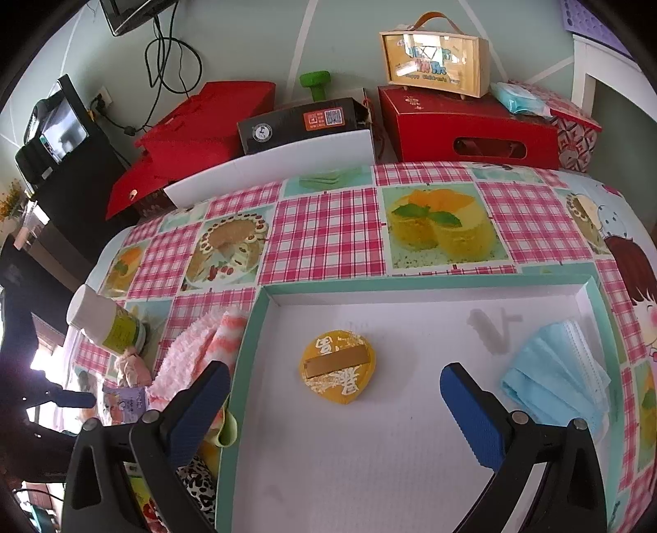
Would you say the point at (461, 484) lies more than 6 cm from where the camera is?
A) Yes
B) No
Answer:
A
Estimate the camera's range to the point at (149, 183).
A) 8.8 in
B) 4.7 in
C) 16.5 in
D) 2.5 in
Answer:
C
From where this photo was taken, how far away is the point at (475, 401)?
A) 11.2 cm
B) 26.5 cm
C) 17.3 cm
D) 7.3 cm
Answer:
D
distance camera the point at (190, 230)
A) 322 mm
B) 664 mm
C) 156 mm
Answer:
A
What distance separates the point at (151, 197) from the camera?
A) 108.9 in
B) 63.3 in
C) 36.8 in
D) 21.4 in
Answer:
D
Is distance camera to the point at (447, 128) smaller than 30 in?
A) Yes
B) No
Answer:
A
